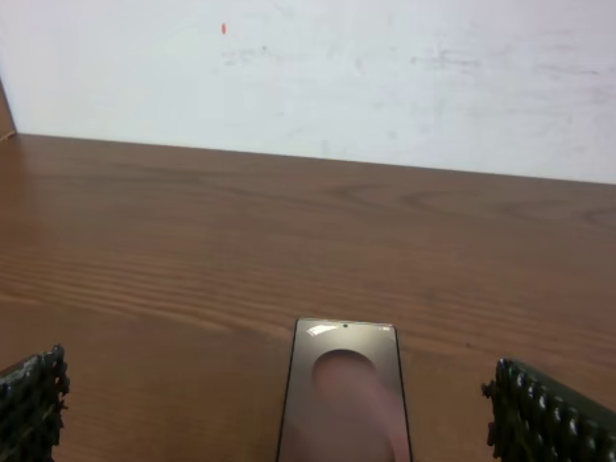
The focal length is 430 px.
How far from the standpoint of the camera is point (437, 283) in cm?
39.9

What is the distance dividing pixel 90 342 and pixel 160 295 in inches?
2.65

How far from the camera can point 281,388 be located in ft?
0.952

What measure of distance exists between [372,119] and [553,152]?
0.250 m

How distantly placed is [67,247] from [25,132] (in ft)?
1.214

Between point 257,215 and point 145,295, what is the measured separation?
164 mm

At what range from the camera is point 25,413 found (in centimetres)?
7.9

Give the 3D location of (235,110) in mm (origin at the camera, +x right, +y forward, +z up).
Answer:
(-104, 607, 172)

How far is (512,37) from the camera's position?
1.747ft

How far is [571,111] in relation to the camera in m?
0.568

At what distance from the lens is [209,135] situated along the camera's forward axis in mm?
630

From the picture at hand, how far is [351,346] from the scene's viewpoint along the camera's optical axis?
1.067 ft

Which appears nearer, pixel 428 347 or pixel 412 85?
pixel 428 347

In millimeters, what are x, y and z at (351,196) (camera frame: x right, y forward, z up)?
(53, 538, 43)

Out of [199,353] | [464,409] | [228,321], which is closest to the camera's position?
[464,409]

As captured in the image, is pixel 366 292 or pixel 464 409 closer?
pixel 464 409

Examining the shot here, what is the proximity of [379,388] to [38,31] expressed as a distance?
2.091 feet

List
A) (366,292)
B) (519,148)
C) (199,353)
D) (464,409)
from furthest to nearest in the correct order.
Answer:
(519,148)
(366,292)
(199,353)
(464,409)

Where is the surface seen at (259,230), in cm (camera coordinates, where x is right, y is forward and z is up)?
(-5.3, 45.7, 0.1)

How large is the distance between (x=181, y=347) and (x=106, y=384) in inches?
2.19

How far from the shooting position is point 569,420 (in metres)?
0.072

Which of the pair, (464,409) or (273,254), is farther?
(273,254)

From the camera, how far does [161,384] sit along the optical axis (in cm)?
28.5
